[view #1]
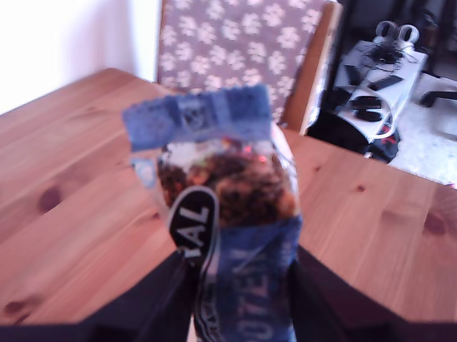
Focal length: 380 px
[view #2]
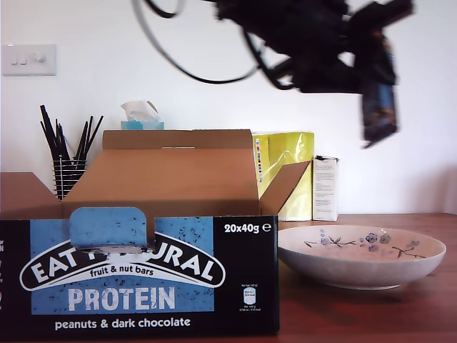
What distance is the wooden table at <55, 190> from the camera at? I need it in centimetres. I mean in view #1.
Somewhere near 46.3 centimetres.

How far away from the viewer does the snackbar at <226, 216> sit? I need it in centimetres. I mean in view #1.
Looks like 9.6 centimetres.

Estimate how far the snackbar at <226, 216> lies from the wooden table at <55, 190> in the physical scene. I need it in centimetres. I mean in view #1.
About 42.4 centimetres apart.

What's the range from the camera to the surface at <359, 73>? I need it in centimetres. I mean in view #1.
Close to 146.8 centimetres.

